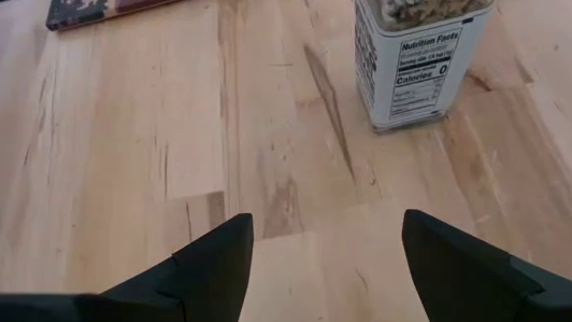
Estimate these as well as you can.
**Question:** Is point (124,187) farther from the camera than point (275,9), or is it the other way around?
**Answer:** Point (275,9).

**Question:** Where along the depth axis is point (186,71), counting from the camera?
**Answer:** 236 millimeters.

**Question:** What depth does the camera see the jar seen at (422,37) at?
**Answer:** 127 millimeters.

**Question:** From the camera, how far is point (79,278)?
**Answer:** 183 millimeters.

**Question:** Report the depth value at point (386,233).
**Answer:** 163 millimeters.

